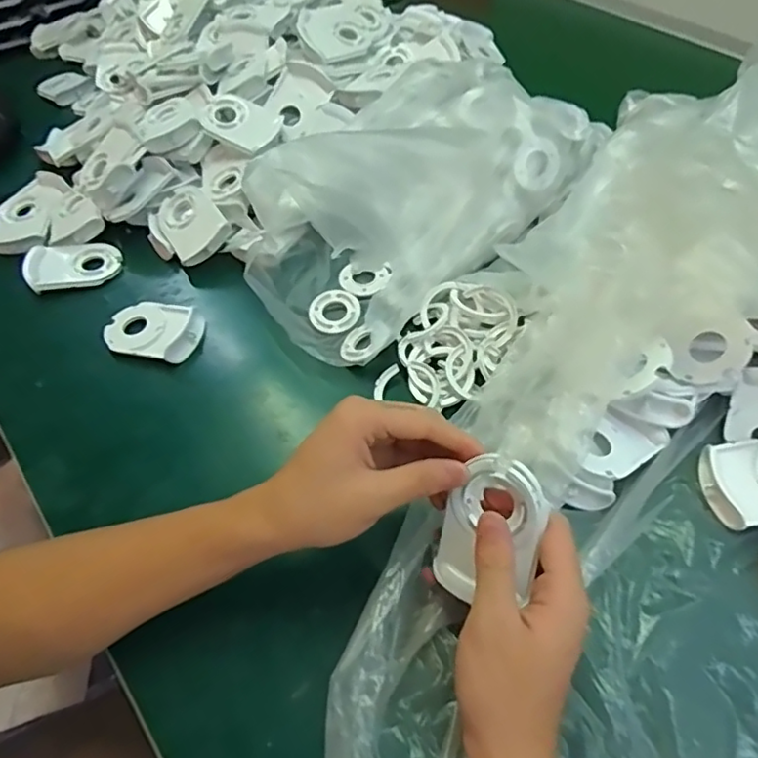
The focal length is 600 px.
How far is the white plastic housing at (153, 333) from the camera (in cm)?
51.7
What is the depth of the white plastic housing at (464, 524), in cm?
33.5
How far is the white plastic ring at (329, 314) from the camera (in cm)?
52.4
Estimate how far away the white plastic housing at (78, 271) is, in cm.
57.6
